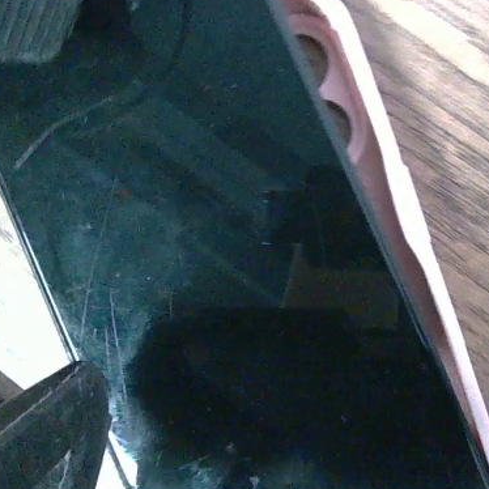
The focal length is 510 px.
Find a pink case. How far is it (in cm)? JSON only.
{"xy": [318, 15], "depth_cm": 12.5}
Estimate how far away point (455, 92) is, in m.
0.119
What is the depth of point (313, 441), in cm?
10.4
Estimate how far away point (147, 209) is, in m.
0.107
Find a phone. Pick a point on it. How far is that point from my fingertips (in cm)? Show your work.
Where the fingertips would meet: at (305, 394), depth: about 9.5 cm
Phone: at (202, 213), depth: about 10.6 cm
Ahead = object depth - fingertip depth = 10.6 - 9.5 = 1.1 cm
Right of the fingertips: about -2.1 cm
Down from the fingertips: about -3.4 cm
Total distance = sqrt(ahead^2 + right^2 + down^2) = sqrt(1.1^2 + (-2.1)^2 + (-3.4)^2) = 4.1 cm
